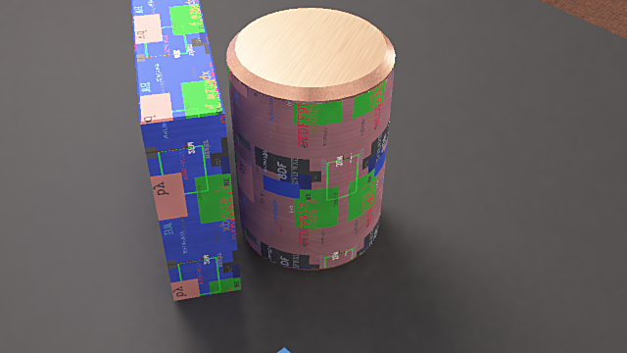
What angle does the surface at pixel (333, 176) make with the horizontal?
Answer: 90 degrees
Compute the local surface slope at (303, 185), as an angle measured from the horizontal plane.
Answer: 90 degrees
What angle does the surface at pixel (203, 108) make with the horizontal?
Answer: 1 degree
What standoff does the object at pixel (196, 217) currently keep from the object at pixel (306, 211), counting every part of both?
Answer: 0.6 cm
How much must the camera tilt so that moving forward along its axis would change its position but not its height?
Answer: 41 degrees
